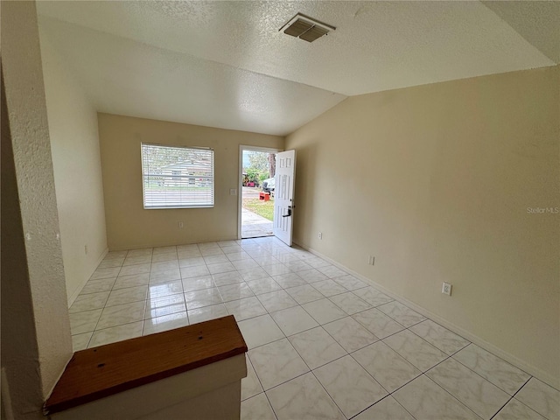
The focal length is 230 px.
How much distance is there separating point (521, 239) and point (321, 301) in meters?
1.82

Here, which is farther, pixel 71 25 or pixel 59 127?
pixel 59 127

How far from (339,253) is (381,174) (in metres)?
1.36

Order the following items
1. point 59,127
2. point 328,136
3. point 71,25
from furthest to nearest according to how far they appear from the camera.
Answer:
point 328,136, point 59,127, point 71,25

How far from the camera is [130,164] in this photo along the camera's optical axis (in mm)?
3814

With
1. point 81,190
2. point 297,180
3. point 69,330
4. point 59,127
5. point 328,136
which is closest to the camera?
point 69,330

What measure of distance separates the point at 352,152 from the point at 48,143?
3.21m

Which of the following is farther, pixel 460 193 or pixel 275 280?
pixel 275 280

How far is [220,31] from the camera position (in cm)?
179

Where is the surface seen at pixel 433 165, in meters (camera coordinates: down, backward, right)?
(-0.45, -2.31, 1.56)

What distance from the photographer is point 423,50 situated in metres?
1.75

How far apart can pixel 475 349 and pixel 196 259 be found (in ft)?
11.5

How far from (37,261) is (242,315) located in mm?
2039

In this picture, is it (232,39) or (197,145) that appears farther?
(197,145)

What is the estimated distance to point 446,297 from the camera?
2.24 meters

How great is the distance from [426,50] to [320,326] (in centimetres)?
248

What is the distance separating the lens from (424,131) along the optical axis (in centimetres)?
238

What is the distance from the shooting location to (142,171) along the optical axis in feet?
12.9

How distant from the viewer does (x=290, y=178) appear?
4.33m

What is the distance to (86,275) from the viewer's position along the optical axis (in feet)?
9.14

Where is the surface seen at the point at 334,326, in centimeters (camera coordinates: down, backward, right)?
(111, -217, 52)

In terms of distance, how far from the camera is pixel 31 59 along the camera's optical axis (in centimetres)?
50

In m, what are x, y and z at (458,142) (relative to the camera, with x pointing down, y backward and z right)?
(-0.63, -2.11, 1.66)
